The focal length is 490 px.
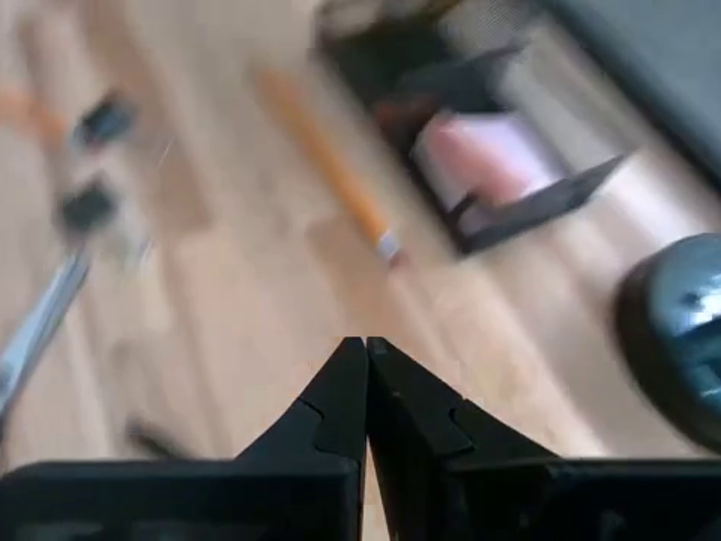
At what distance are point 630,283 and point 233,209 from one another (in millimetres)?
241

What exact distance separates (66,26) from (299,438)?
409 mm

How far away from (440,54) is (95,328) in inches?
10.69

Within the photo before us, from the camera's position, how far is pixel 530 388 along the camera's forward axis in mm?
268

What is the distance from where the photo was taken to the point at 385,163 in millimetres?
327

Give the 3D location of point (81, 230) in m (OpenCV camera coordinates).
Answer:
(-0.161, -0.023, 0.268)

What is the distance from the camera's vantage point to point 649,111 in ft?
1.26

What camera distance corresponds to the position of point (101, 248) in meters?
0.27

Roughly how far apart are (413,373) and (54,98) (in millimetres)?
340

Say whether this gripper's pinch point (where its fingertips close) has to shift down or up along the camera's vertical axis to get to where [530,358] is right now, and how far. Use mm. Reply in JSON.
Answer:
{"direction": "down", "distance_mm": 30}

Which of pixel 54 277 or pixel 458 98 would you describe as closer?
pixel 54 277

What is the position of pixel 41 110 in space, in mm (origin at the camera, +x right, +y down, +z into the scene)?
(-211, -106, 305)

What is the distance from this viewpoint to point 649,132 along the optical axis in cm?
37.8

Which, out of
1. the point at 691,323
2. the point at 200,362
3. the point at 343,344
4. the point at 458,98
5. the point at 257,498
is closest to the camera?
the point at 257,498

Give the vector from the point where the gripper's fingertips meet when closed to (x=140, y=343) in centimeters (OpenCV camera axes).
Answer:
(-11.7, 1.9, 13.5)

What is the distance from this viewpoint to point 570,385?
0.894 ft

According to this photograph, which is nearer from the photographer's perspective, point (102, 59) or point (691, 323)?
point (691, 323)

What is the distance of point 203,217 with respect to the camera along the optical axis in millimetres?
286

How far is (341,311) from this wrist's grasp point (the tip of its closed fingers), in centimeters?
16.2

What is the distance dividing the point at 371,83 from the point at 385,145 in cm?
4.4

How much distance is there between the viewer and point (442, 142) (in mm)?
310

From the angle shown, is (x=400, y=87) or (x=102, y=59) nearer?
(x=400, y=87)

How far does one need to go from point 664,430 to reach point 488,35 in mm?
253

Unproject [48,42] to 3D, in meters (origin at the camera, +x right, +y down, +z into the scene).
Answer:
(-0.226, -0.165, 0.335)

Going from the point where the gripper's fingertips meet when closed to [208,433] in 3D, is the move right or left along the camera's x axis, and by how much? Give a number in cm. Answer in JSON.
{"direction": "left", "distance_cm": 7.6}

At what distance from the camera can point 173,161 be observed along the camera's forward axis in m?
0.30

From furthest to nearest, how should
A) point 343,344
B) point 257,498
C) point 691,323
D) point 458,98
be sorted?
point 458,98 → point 691,323 → point 343,344 → point 257,498
